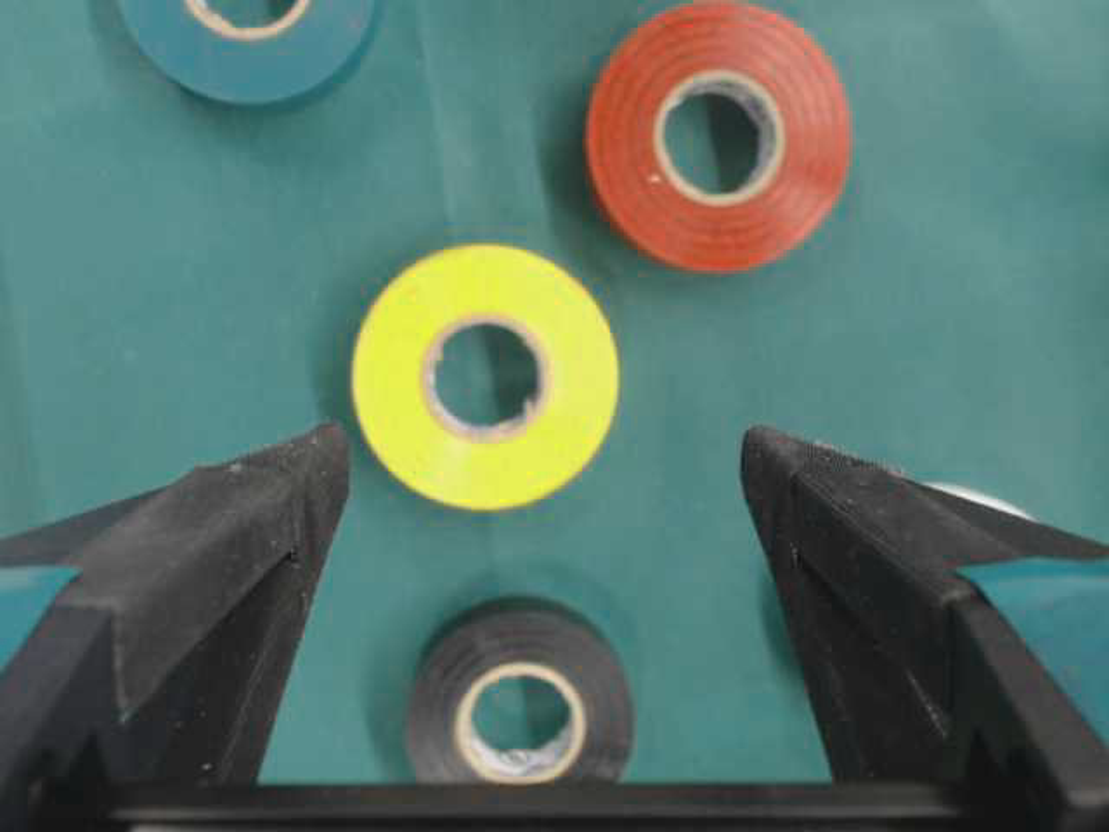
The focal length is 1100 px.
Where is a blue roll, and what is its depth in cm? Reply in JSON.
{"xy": [252, 65], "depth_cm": 30.5}
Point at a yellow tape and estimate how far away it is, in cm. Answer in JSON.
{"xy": [482, 468], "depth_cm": 31.7}
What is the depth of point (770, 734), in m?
0.347
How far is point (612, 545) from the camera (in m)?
0.339
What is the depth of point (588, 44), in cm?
32.7
